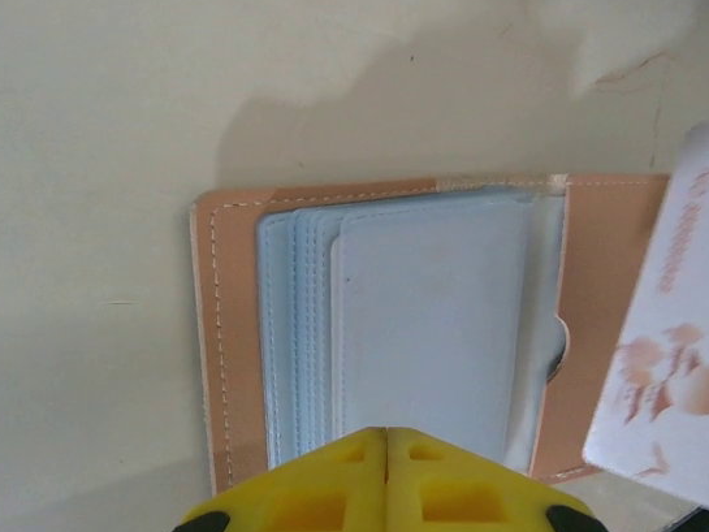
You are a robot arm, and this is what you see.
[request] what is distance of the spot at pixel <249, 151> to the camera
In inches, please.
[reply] Around 4.1 inches
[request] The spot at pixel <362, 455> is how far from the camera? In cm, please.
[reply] Around 8.1 centimeters
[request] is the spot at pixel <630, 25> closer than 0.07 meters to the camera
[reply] Nope
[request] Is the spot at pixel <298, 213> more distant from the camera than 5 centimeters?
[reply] Yep
